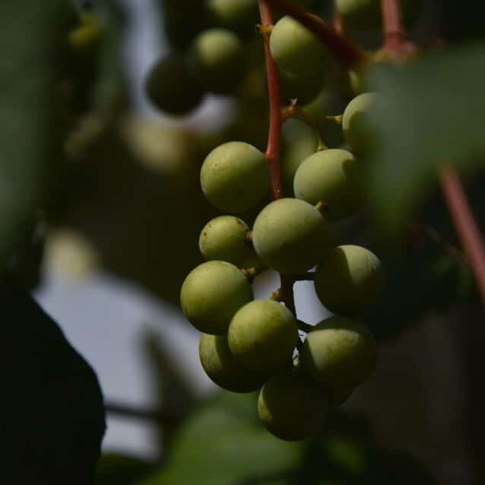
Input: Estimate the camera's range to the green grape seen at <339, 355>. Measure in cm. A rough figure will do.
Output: 31 centimetres
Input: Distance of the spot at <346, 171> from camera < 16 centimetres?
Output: no
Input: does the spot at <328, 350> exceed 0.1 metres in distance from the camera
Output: yes
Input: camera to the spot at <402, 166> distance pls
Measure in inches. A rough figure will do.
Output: 10 inches
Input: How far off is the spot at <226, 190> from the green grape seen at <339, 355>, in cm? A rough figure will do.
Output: 4 centimetres
